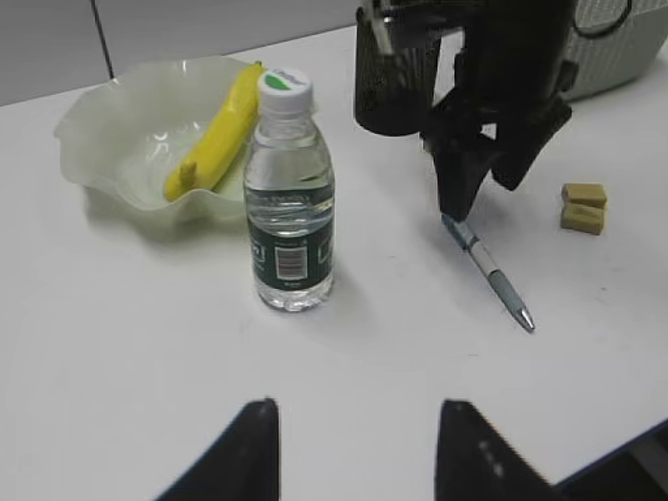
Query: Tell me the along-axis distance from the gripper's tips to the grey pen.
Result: About 38.5 centimetres.
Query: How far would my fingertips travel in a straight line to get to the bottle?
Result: The bottle is 27.5 centimetres away.
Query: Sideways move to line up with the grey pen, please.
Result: Roughly 9.1 centimetres right.
